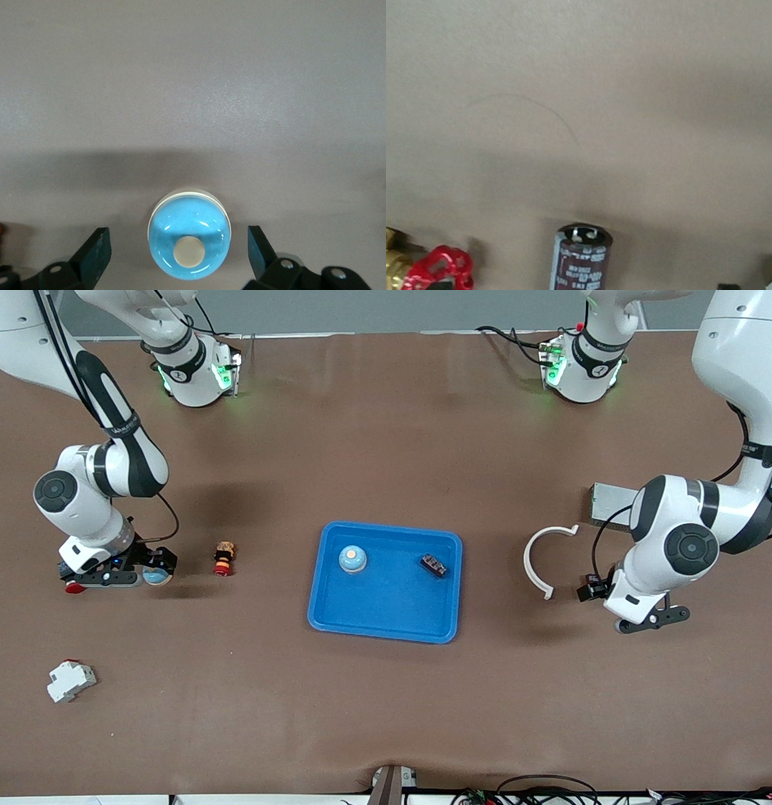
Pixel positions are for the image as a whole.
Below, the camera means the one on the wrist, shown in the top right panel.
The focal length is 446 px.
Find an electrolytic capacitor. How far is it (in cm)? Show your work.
Location: (577, 276)
Edges: (551, 272), (605, 279)
Apparent size = √((605 − 551)² + (279 − 272)²) = 54 px
Physical size ≈ 2.8 cm
Depth = focal length × physical size / apparent size = 446 × 2.8 / 54 = 23.1 cm
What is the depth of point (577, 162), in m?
0.240
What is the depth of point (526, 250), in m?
0.256
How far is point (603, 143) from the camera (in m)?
0.236
